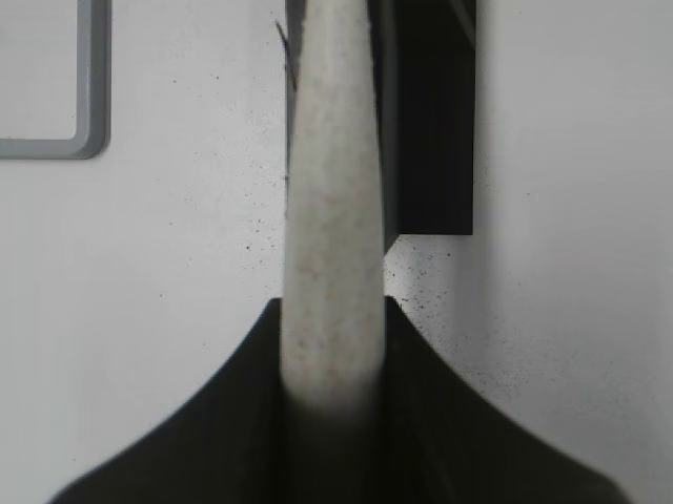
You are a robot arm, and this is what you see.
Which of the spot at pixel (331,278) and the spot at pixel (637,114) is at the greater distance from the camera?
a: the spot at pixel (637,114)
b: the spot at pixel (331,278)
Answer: a
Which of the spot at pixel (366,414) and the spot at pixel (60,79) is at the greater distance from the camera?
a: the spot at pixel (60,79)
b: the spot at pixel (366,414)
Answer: a
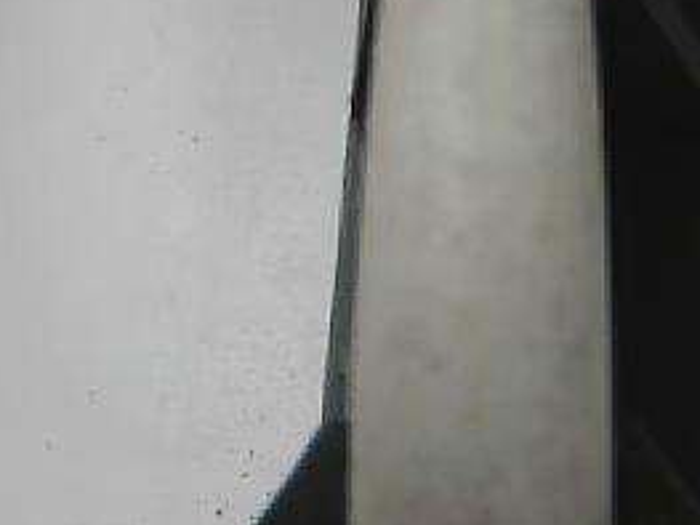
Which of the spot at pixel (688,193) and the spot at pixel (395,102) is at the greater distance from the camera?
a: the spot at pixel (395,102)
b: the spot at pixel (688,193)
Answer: b
